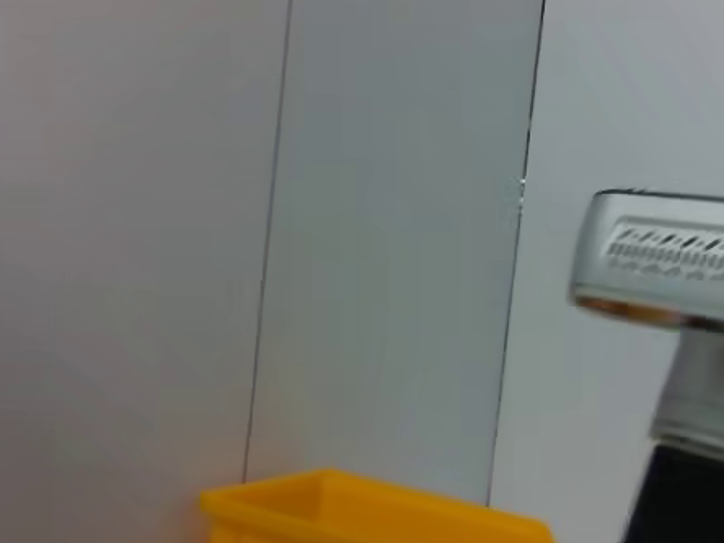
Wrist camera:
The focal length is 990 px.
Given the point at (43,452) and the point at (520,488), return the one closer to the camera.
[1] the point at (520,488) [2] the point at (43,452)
2
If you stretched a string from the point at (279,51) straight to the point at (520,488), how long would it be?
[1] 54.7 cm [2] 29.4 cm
1
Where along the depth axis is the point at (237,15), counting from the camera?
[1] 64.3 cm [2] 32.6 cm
1
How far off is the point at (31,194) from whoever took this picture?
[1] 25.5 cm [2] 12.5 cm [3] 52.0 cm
3
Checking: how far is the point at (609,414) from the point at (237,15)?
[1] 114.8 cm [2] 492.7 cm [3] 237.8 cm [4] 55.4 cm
4
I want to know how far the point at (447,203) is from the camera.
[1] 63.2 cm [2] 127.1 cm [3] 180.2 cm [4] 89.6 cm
4
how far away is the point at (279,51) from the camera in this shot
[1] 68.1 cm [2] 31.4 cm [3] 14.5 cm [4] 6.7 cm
1
